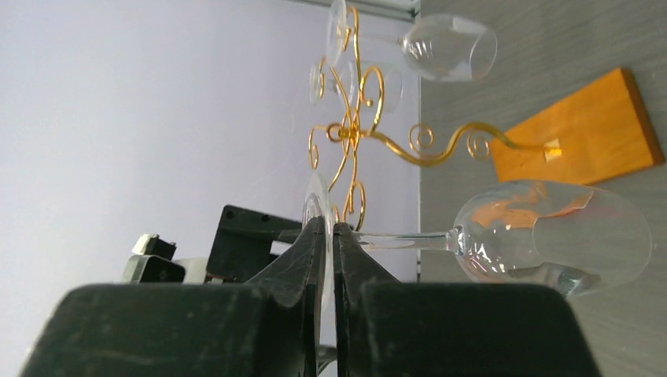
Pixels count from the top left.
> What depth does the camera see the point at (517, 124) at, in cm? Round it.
52 centimeters, roughly.
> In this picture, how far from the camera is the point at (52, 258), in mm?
634 millimeters from the camera.
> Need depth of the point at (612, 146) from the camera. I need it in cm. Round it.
About 39 centimeters.
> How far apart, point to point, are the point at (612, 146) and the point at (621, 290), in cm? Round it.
approx 17 centimeters
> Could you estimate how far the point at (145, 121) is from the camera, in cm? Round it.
Roughly 69 centimeters.
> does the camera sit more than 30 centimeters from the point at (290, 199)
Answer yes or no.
Yes.
